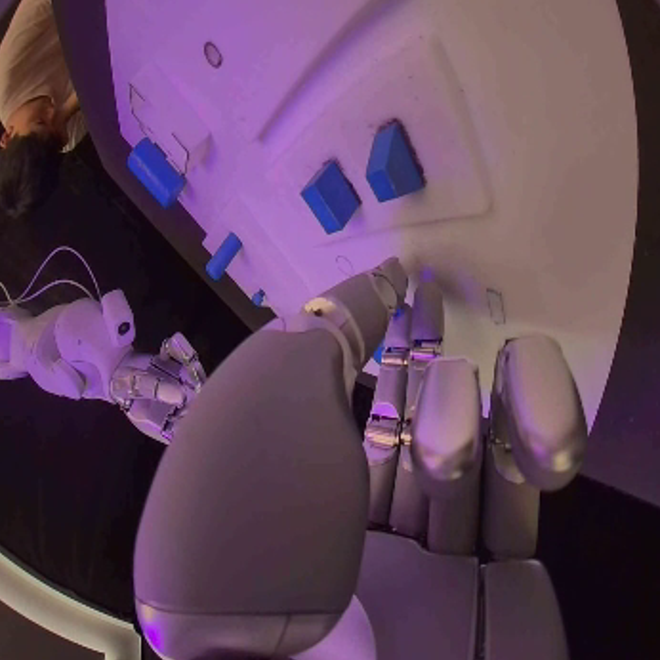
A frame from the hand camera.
Is point (411, 260) nearer the camera than point (428, 191), or is it the reverse? -> Comparing point (411, 260) with point (428, 191), the nearer to the camera is point (428, 191).
distance from camera to point (233, 124)? -> The image puts point (233, 124) at a depth of 142 mm.
What's the as-the-crow-flies distance from point (491, 350) to point (233, 124)? -> Point (233, 124) lies at a distance from point (491, 350) of about 192 mm.
What's the camera depth reading for point (159, 262)? -> The depth at point (159, 262) is 722 mm.
Range to point (491, 350)? -> Looking through the camera, point (491, 350) is about 136 mm away.
Is the gap between the camera and point (275, 302) smaller than 130 mm? Reply YES or NO. -> NO
How far is point (296, 227) from me, looking through this camera? -> Point (296, 227) is at a depth of 181 mm.
Find the real distance, not the image one, between point (275, 302) and point (428, 191). -> The direct distance between point (275, 302) and point (428, 191) works out to 231 mm.
